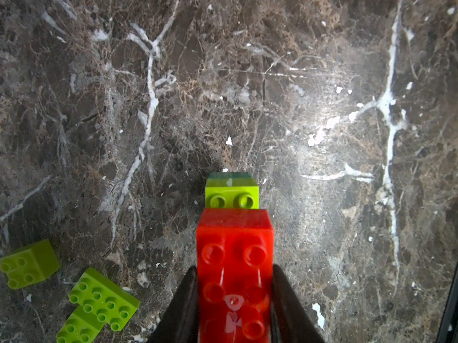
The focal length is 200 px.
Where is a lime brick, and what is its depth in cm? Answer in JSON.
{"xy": [27, 267], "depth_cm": 18.2}
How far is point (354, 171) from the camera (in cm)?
19.5
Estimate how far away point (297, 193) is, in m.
0.197
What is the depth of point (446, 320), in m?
0.218
